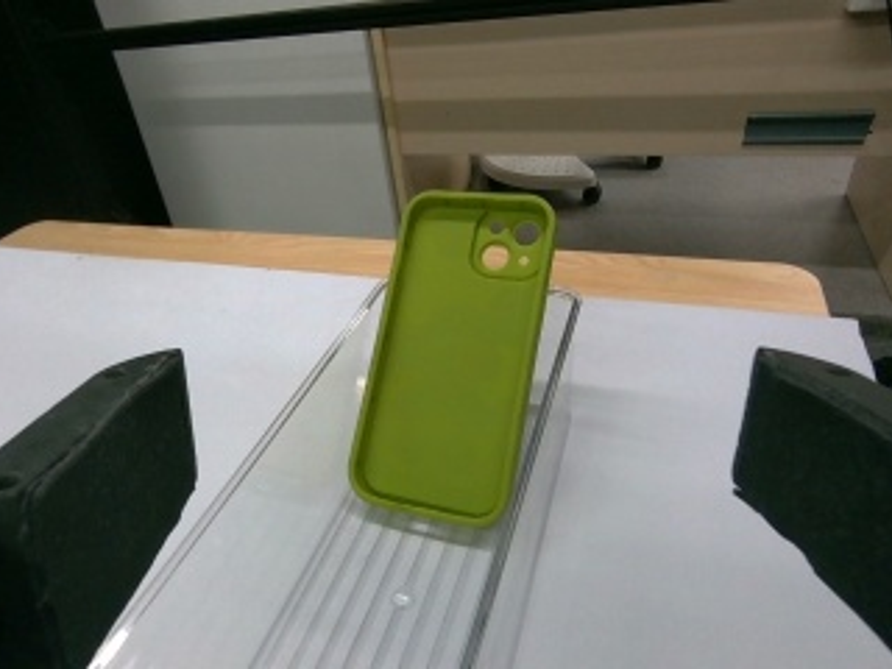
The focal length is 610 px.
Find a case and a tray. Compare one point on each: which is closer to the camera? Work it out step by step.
Case: pixel (452, 363), depth: about 28.4 cm
Tray: pixel (408, 592), depth: about 24.6 cm
Compare the depths: 24.6 < 28.4
Closer to the camera: tray
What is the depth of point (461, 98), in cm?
142.2
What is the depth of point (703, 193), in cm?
187.9
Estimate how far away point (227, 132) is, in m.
1.68
